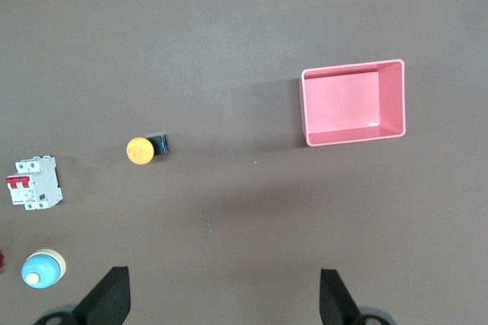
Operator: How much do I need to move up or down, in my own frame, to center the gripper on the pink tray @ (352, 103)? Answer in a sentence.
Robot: Move 10.8 cm up.
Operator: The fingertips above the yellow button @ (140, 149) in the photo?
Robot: No.
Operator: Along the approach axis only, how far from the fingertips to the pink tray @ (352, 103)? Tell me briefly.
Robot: 37.4 cm ahead.
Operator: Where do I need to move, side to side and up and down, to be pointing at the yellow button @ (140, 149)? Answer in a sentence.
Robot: Move 13.8 cm to the left and 4.0 cm up to align with the yellow button @ (140, 149).
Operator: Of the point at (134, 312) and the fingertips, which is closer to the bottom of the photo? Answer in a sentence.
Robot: The point at (134, 312) is nearer the bottom of the photo than the fingertips.
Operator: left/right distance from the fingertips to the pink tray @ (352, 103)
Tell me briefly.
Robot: From here, 18.1 cm to the right.
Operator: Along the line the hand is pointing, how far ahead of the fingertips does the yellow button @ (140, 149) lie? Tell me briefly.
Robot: Approx. 29.4 cm.
